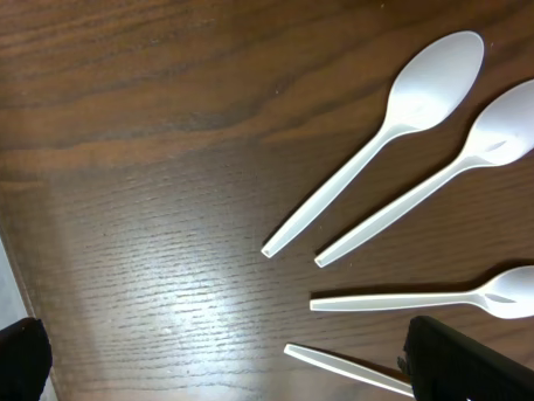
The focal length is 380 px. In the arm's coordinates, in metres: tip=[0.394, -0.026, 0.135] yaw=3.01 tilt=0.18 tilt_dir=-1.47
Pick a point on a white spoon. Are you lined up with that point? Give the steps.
White spoon: pixel (435, 81)
Going straight down, the gripper lands at: (230, 206)
Error right in the image ≈ 0.111 m
Error up in the image ≈ 0.073 m
Image right, in the arm's axes = (cos(yaw), sin(yaw)) = (cos(3.01), sin(3.01)) = (-0.991, 0.131)
Image up, in the arm's axes = (-sin(yaw), cos(yaw)) = (-0.131, -0.991)
Move = error right * image right + error up * image up = 0.111 * (-0.991, 0.131) + 0.073 * (-0.131, -0.991) = (-0.120, -0.058) m
Target = tip + move = (0.394, -0.026) + (-0.120, -0.058) = (0.274, -0.084) m
Length of the move = sqrt((-0.120)^2 + (-0.058)^2) = 0.133 m
Lined up (within 0.02 m)? 0.133 >= 0.02, so no
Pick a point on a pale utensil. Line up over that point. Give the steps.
Pale utensil: pixel (528, 290)
Going straight down, the gripper lands at: (230, 206)
Error right in the image ≈ 0.188 m
Error up in the image ≈ -0.051 m
Image right, in the arm's axes = (cos(yaw), sin(yaw)) = (cos(3.01), sin(3.01)) = (-0.991, 0.131)
Image up, in the arm's axes = (-sin(yaw), cos(yaw)) = (-0.131, -0.991)
Move = error right * image right + error up * image up = 0.188 * (-0.991, 0.131) + (-0.051) * (-0.131, -0.991) = (-0.180, 0.075) m
Target = tip + move = (0.394, -0.026) + (-0.180, 0.075) = (0.214, 0.049) m
Length of the move = sqrt((-0.180)^2 + 0.075^2) = 0.195 m
Lined up to begin with (within 0.02 m)? 0.195 >= 0.02, so no
